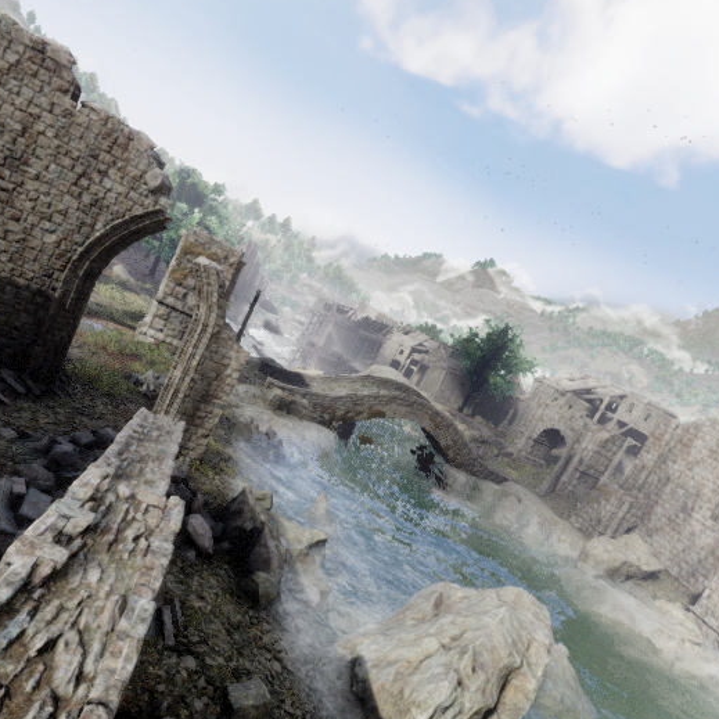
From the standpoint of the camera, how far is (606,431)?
33652 millimetres

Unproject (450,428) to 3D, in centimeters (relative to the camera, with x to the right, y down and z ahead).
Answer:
(650, 497, 3066)

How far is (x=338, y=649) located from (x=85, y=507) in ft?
27.3

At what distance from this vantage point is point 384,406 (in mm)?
28736

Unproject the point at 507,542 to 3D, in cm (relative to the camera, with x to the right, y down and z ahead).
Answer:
(865, 1069, 2483)

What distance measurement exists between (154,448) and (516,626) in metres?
9.03

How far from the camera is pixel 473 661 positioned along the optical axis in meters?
8.00

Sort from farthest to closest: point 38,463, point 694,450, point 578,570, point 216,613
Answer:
point 694,450 > point 578,570 > point 38,463 > point 216,613

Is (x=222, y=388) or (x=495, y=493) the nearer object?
(x=222, y=388)

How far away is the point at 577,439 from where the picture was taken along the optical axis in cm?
3262

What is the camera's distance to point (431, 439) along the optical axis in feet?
112

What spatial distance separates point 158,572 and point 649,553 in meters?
29.4

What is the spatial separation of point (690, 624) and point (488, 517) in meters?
11.1

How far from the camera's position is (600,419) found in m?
46.7

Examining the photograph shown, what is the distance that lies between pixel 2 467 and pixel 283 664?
21.0 ft

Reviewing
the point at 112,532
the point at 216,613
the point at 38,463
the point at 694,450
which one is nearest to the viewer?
the point at 112,532

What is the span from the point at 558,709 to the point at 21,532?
47.1ft

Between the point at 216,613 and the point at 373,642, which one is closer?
the point at 216,613

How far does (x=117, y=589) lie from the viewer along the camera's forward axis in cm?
277

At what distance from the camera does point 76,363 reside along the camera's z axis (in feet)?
49.5

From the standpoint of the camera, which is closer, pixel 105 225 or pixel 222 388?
pixel 105 225

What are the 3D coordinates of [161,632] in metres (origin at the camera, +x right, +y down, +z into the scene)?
(-3.13, 4.36, 7.00)

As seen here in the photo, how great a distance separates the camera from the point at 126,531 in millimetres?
3362
